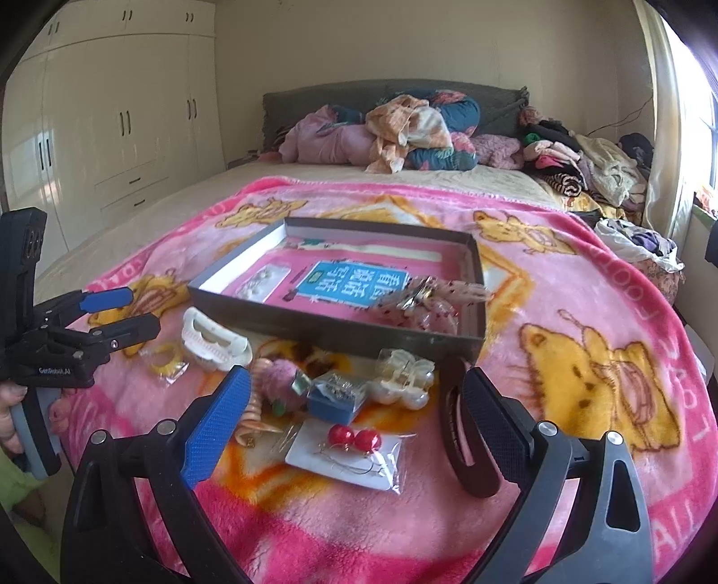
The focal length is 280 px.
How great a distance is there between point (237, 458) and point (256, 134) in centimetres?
291.2

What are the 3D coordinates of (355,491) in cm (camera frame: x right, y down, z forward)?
(0.0, 12.2, 14.0)

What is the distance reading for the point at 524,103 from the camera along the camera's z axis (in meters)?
1.342

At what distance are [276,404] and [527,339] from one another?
0.229 m

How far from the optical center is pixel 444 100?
1.125 m

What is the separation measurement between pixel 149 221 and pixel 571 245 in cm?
124.1

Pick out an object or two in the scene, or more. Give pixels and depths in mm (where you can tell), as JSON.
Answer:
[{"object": "pearl clip", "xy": [406, 378], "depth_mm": 185}, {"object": "card", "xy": [355, 443], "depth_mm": 154}, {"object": "wardrobe", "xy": [112, 112]}, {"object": "pink pompom", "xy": [281, 382], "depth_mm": 179}, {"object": "dark oval hair clip", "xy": [462, 443], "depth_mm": 155}, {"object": "lace bow", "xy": [429, 294]}]

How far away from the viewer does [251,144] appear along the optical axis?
7.826 ft

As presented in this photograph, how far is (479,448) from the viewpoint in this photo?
0.444 feet

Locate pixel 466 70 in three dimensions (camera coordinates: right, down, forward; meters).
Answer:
(0.863, -1.755, 1.496)

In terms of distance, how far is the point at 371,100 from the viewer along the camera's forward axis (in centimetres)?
170.0

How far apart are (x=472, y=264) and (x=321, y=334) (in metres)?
0.209

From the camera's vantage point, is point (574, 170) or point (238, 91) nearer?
point (574, 170)

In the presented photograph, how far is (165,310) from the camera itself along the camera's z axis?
11.12 inches

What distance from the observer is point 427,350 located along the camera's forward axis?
20.4cm

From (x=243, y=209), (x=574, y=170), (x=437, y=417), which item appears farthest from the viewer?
(x=574, y=170)

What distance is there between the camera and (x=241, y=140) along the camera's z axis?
238.5 cm

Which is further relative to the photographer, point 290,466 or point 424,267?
point 424,267
